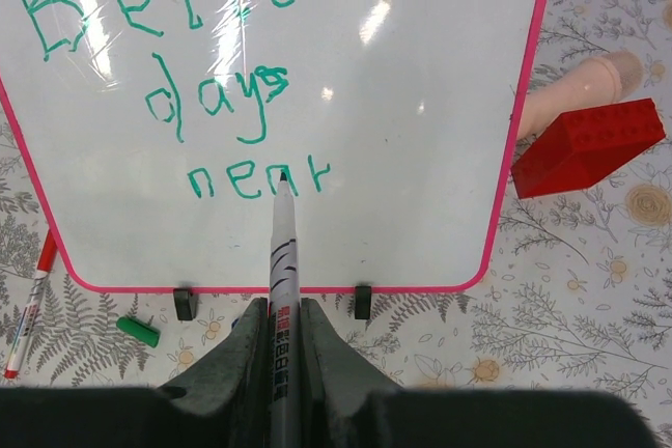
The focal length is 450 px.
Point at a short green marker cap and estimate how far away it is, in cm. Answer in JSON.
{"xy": [129, 326], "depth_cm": 40.0}
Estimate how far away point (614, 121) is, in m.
0.314
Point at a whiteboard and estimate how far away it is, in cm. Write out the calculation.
Location: (180, 98)
Edge pixels: (20, 145), (511, 145)
Apparent size = 511 - 20 = 491 px
True size: about 34.5 cm
Distance from the camera = focal length * true size / apparent size = 450 * 34.5 / 491 = 31.6 cm
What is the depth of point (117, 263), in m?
0.379
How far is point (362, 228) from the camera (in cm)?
34.1
